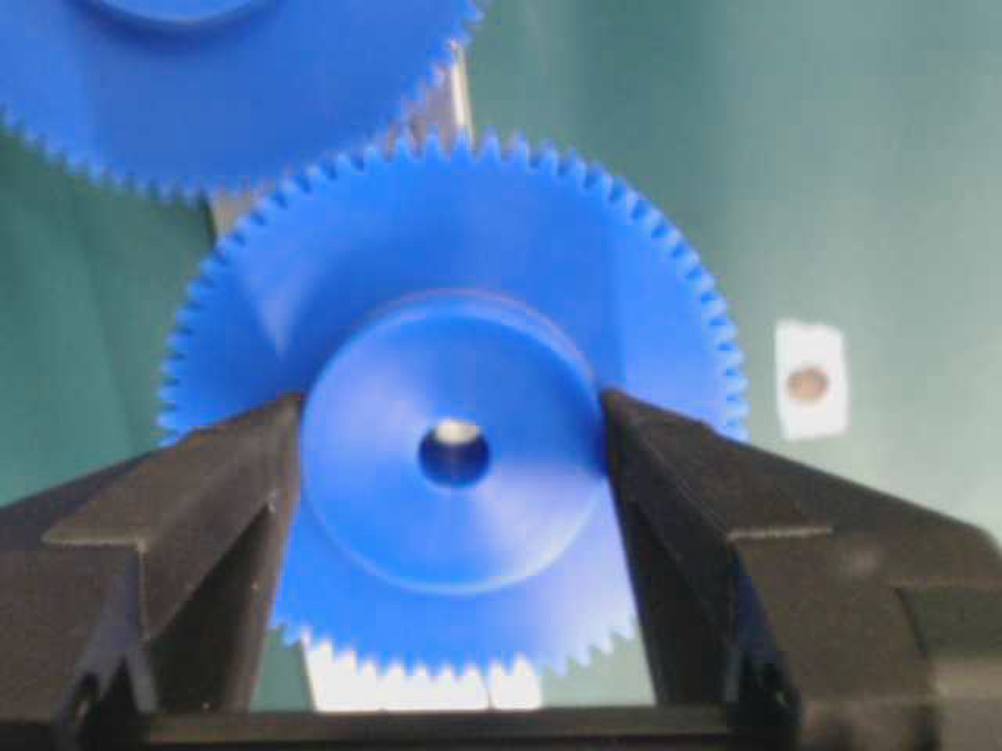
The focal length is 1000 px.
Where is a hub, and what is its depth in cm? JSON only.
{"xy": [456, 454], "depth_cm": 16.6}
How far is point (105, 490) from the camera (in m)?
0.112
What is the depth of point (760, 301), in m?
0.263
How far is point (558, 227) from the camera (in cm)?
16.0
